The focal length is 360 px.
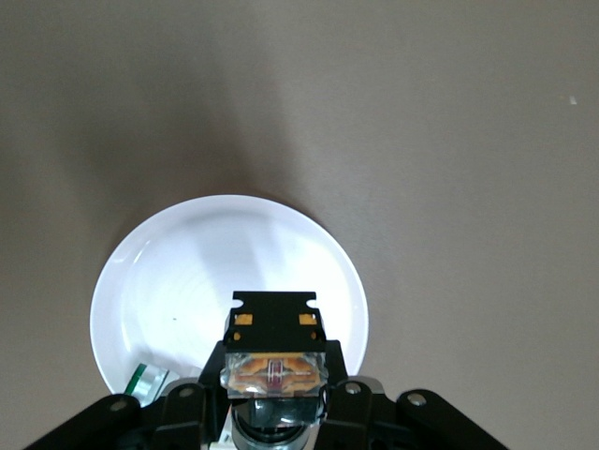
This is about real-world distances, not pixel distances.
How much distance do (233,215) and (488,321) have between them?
20.9 cm

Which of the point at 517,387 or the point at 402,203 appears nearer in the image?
the point at 402,203

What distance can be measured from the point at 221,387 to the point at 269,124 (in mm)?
166

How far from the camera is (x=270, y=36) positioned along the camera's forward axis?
0.228 meters

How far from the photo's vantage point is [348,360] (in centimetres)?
26.2

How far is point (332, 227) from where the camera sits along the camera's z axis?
0.835 ft

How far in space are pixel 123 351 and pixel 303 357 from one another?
18.7 centimetres

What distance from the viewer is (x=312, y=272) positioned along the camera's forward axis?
253mm

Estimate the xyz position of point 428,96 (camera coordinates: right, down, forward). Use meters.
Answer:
(0.086, -0.088, 0.244)

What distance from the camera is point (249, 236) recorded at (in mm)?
246

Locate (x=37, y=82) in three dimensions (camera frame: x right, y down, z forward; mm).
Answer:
(-163, -89, 221)

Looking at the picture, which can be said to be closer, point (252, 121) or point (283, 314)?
point (283, 314)

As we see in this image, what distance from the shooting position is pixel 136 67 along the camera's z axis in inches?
8.86

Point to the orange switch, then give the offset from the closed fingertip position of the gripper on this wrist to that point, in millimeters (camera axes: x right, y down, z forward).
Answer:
(274, 362), offset (2, -16, -47)

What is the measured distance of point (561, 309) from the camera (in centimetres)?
28.2

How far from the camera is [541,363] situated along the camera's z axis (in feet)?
0.948

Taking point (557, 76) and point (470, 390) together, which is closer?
point (557, 76)

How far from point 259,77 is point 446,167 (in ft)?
0.465
